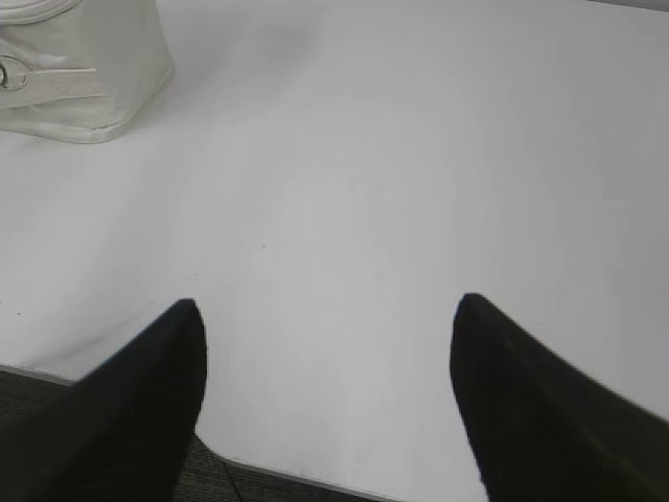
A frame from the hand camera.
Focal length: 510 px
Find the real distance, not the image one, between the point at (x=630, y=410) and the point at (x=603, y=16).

It's about 597 mm.

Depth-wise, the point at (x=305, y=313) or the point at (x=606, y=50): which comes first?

The point at (x=305, y=313) is closer to the camera.

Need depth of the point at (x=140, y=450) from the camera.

Somewhere near 83 mm.

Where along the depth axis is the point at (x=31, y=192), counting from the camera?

About 404 mm.

